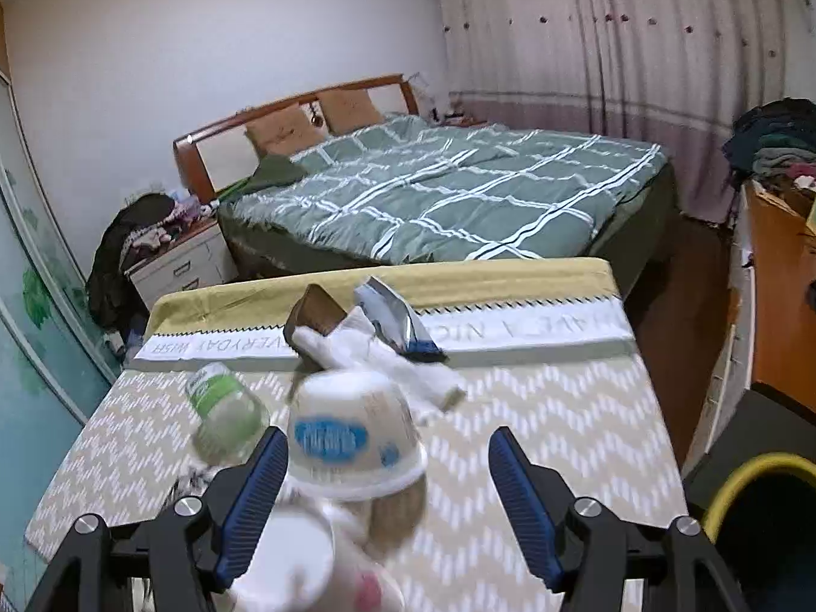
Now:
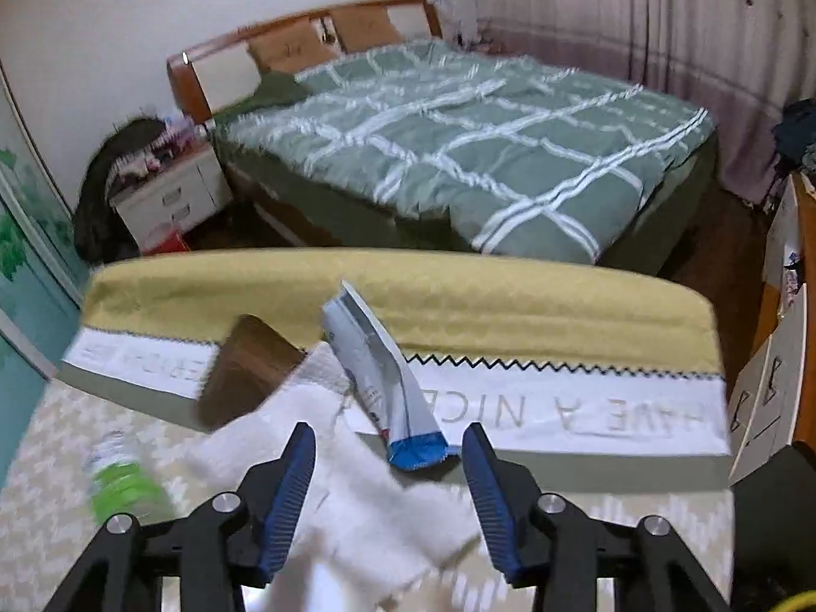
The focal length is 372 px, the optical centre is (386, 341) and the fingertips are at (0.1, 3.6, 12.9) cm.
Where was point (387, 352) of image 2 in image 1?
[398, 300]
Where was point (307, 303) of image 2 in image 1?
[342, 294]
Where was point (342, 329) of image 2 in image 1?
[369, 299]
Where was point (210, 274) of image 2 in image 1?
[270, 284]
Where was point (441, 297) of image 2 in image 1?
[428, 278]
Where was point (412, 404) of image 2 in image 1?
[416, 327]
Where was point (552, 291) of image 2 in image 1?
[496, 268]
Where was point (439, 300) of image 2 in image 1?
[427, 279]
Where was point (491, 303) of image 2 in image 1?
[458, 278]
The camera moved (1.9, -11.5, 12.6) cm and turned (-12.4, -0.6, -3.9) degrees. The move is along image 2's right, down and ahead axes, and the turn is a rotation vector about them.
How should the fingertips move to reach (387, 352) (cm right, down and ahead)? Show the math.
Same point in image 1: (398, 300)
Lens distortion: small
With the camera's turn undone = (398, 300) rotated by (12.4, 0.6, 3.9) degrees = (408, 216)
Shift in y = 216 - 352 = -136 px
Pixels from centre = 216 - 341 = -125 px
Depth = (focal length * move down - pixels from centre * move ahead) / shift = (372 * (-11.5) - (-125) * 12.6) / (-136) = (-4278 - (-1575)) / (-136) = -2703 / (-136) = 19.9 cm
Right of the camera = (x - centre x) * depth / focal length = (387 - 386) * 19.9 / 372 = 0.1 cm
Down from the camera = (y - centre y) * depth / focal length = (352 - 341) * 19.9 / 372 = 0.6 cm
From the fingertips = (right, down, depth) - fingertips = (0.1, 0.6, 19.9) - (0.1, 3.6, 12.9) = (0.0, -3.0, 7.0) cm
Between the fingers? no
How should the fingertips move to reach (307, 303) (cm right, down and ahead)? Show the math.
Same point in image 1: (342, 294)
Lens distortion: small
With the camera's turn undone = (342, 294) rotated by (12.4, 0.6, 3.9) degrees = (350, 206)
Shift in y = 206 - 303 = -97 px
Pixels from centre = 206 - 341 = -135 px
Depth = (focal length * move down - pixels from centre * move ahead) / shift = (372 * (-11.5) - (-135) * 12.6) / (-97) = (-4278 - (-1701)) / (-97) = -2577 / (-97) = 26.6 cm
Right of the camera ≈ -5.8 cm
Down from the camera ≈ -2.8 cm
From the fingertips = (right, down, depth) - fingertips = (-5.8, -2.8, 26.6) - (0.1, 3.6, 12.9) = (-5.9, -6.4, 13.7) cm
Between the fingers? no
